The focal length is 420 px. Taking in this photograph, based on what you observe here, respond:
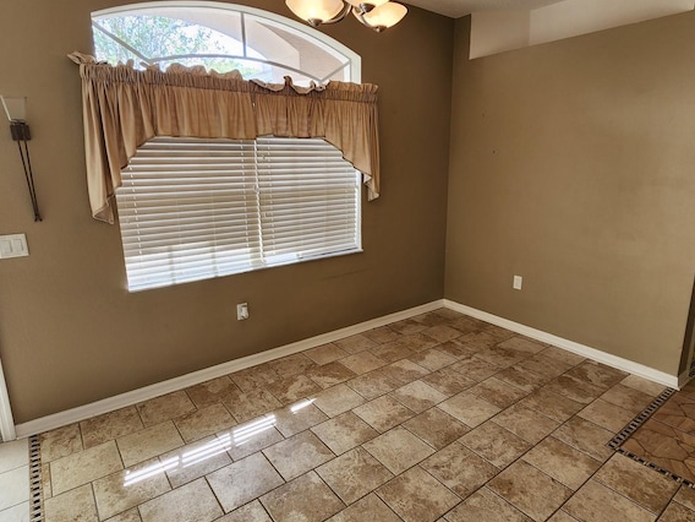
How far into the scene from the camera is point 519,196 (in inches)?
143

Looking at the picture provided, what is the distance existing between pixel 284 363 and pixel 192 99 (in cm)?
202

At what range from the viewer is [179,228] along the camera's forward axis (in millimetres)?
2840

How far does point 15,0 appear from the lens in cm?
217

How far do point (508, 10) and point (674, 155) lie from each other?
1.93 meters

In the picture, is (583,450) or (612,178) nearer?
(583,450)

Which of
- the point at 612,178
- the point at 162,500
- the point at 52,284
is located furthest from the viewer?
the point at 612,178

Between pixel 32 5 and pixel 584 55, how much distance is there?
3517 millimetres

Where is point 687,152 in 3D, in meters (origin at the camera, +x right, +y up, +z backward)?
(2.22, 0.71, -2.62)

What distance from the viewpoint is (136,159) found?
103 inches

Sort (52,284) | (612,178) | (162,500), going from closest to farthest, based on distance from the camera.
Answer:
(162,500), (52,284), (612,178)

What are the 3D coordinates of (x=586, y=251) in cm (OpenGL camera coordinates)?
(191, 7, -325)

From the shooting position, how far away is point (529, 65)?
3.38m

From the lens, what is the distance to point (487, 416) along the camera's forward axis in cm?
264

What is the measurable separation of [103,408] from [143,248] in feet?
3.48

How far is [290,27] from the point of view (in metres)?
3.07

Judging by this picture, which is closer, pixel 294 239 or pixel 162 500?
pixel 162 500

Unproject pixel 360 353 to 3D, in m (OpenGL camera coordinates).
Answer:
(0.11, -0.77, -3.50)

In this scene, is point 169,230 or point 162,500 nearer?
point 162,500

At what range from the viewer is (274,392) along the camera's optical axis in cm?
295

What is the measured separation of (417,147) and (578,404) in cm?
250

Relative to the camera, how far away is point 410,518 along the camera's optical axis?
1908mm

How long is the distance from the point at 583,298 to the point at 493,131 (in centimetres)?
165
